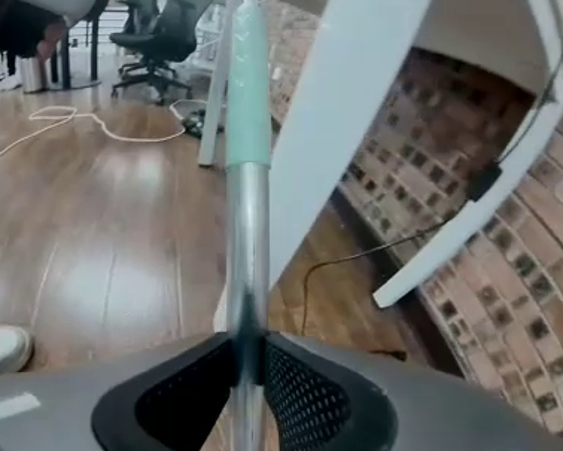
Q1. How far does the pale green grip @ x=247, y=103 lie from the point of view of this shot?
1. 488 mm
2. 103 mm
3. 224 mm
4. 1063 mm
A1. 2

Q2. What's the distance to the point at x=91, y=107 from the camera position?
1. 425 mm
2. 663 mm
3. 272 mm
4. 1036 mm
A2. 4

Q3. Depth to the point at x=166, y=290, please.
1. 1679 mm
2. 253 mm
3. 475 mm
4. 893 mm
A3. 3

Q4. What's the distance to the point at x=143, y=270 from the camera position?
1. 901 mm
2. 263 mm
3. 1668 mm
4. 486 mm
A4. 4

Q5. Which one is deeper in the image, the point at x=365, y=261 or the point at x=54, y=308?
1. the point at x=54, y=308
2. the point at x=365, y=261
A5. 2

